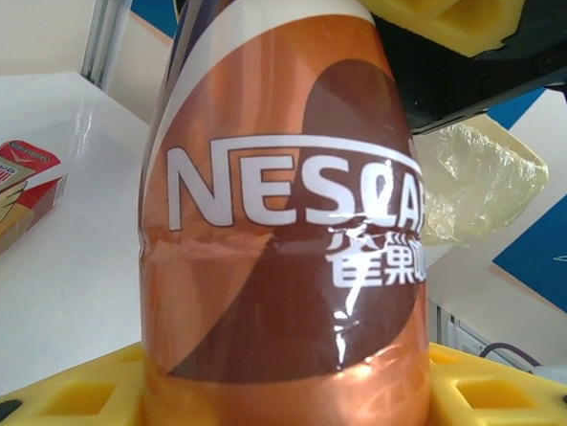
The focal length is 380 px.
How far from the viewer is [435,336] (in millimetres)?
591

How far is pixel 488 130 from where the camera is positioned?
45.3 cm

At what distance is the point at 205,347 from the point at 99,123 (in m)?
0.616

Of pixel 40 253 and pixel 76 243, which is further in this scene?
pixel 76 243

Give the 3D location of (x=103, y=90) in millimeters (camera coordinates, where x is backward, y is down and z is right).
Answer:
(-728, -237, -348)

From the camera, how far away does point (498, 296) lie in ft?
2.036

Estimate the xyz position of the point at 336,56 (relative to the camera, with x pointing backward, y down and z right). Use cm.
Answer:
(-6.4, -2.7, 0.9)

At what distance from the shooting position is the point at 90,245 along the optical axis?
40.5 centimetres

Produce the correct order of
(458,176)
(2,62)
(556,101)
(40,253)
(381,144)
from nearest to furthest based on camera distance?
(381,144)
(458,176)
(40,253)
(556,101)
(2,62)

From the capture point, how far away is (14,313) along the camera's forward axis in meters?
0.315

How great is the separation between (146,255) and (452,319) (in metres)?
0.698

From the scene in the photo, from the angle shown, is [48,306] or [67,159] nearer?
[48,306]

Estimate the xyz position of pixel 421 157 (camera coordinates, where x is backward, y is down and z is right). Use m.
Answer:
(-0.270, -0.040, 0.099)

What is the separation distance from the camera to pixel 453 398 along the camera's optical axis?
0.204 ft

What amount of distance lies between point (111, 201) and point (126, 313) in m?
0.166

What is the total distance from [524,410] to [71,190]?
49.3cm

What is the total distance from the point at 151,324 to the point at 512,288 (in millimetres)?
682

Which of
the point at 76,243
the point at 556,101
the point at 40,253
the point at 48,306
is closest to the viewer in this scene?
the point at 48,306

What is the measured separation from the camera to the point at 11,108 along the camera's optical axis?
0.508 m

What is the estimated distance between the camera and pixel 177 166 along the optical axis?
6.2cm

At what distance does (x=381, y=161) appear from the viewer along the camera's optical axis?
2.45 inches

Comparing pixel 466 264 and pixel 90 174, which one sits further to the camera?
pixel 466 264

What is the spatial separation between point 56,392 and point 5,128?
1.747 feet
